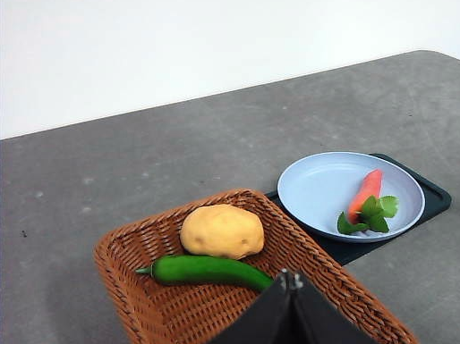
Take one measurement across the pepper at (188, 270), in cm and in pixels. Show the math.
Real span ≈ 13.3 cm
Endpoints: (145, 267), (268, 276)
Span in the image = sqrt((268 - 145)^2 + (276 - 267)^2) = 123 px
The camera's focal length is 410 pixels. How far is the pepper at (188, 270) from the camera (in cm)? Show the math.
Distance = focal length * real span / span in the image = 410 * 13.3 / 123 = 44.3 cm
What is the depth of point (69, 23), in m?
0.656
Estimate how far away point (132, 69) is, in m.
0.748
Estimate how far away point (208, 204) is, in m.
0.474
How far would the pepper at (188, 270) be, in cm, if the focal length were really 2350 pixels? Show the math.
Distance = focal length * real span / span in the image = 2350 * 13.3 / 123 = 254.1 cm
